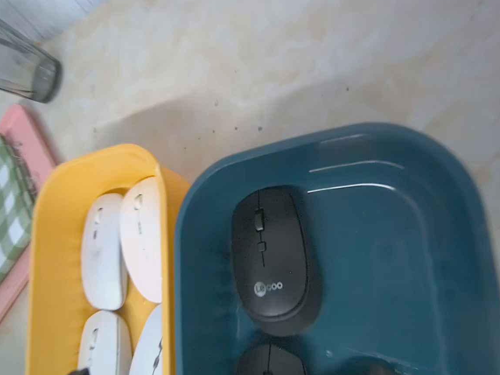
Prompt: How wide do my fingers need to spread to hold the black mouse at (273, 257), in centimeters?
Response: My estimate is 5.4 centimeters.

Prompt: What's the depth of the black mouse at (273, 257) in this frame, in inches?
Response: 7.5 inches, roughly.

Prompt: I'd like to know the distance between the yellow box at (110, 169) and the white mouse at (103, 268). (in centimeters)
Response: About 8.4 centimeters apart.

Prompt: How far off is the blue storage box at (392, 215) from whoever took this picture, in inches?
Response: Depth: 7.4 inches.

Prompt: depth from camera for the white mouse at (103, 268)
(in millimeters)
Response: About 268 millimeters from the camera.

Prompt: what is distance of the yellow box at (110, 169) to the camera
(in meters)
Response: The camera is 0.256 meters from the yellow box at (110, 169).

